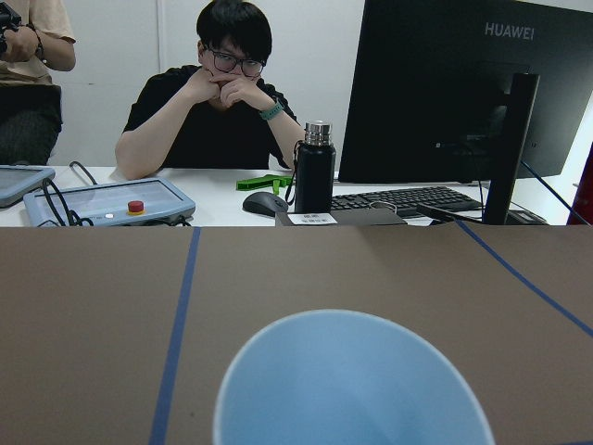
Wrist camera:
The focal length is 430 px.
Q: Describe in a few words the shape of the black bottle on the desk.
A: An upright cylinder
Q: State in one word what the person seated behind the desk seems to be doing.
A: Watching
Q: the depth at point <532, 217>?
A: Measured from the camera, point <532, 217> is 95.2 centimetres away.
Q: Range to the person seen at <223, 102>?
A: From where the picture was taken, the person seen at <223, 102> is about 107.8 centimetres away.
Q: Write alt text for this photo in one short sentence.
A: A person in glasses sits at a desk with a monitor, behind a brown surface with a pale blue object in the foreground.
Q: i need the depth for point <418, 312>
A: Looking through the camera, point <418, 312> is about 43.8 centimetres away.
